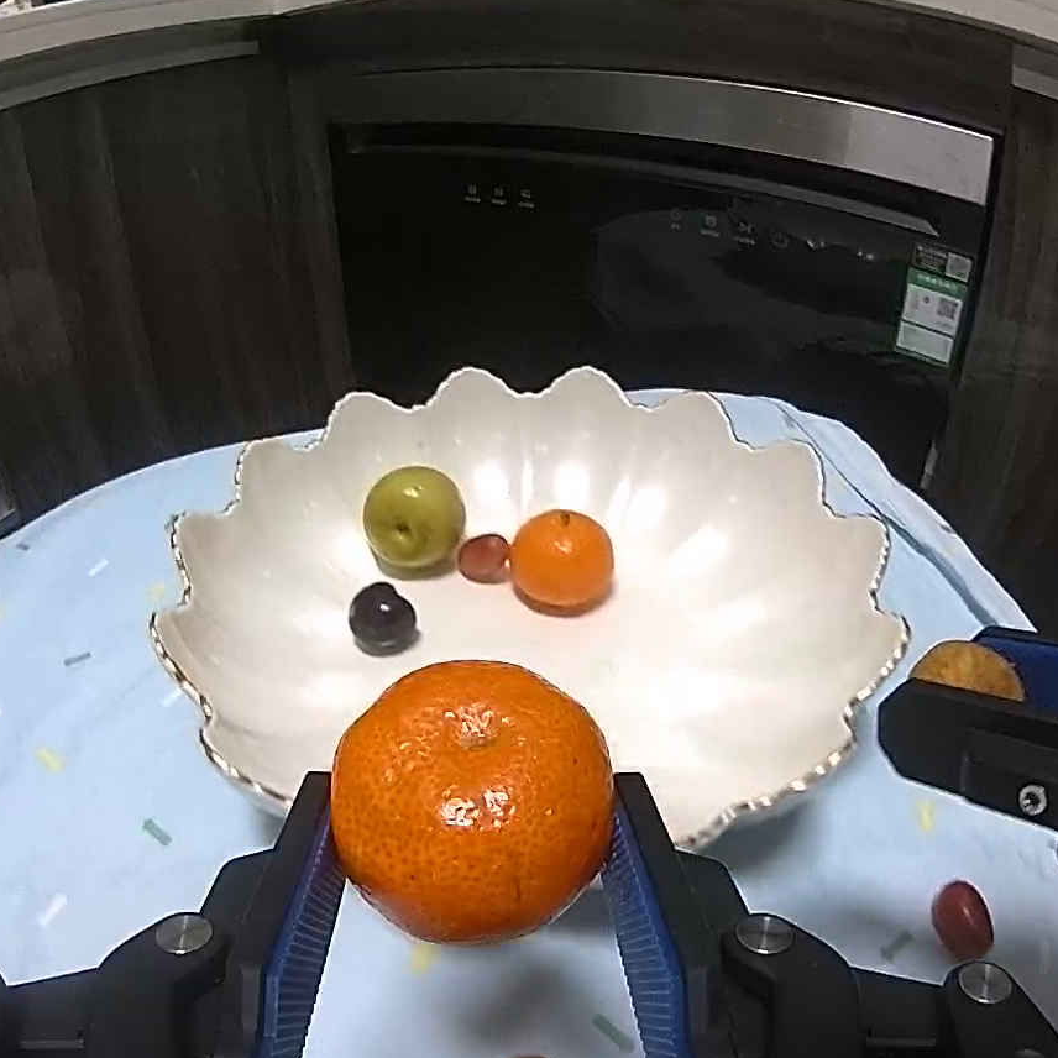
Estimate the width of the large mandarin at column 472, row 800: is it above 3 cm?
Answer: Yes
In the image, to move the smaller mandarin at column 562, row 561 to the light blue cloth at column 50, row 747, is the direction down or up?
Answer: Down
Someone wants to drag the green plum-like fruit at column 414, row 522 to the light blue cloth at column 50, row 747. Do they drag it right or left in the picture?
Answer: Left
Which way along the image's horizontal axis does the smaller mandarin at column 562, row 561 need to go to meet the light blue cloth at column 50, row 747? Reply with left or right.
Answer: Left
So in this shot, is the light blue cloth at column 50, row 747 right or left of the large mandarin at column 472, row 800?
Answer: Left
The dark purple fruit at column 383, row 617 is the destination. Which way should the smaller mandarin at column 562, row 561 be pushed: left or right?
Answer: Left
